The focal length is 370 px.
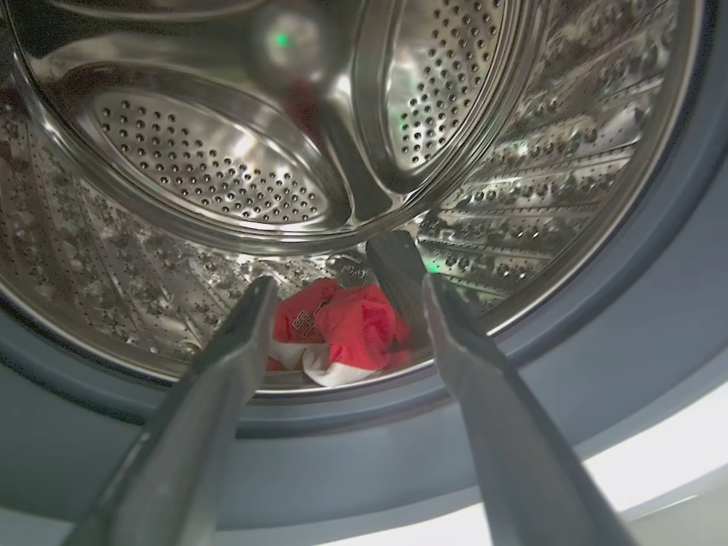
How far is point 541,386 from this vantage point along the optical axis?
230 millimetres

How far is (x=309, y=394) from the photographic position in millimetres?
263

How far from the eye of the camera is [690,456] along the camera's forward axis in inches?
9.31

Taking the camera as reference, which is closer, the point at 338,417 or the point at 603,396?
the point at 603,396

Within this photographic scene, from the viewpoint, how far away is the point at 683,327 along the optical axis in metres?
0.181

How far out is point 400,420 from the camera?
25.1cm

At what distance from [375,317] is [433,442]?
0.309 feet

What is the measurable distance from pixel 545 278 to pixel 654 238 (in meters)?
0.078

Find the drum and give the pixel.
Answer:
[217,167]

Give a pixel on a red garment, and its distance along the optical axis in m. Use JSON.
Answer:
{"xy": [360, 334], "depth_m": 0.277}

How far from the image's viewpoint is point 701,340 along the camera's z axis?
0.172m

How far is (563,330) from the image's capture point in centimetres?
23.8

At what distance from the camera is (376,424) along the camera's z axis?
0.247 meters

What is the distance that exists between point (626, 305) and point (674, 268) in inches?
1.26

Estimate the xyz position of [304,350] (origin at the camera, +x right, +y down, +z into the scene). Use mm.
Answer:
(-46, 60, 288)

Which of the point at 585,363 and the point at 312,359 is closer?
the point at 585,363

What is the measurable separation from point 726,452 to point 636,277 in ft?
0.431

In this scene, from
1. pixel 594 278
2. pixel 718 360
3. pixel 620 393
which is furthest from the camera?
pixel 594 278

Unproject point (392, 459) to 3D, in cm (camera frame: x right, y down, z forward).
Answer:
(1.7, 11.3, 22.9)
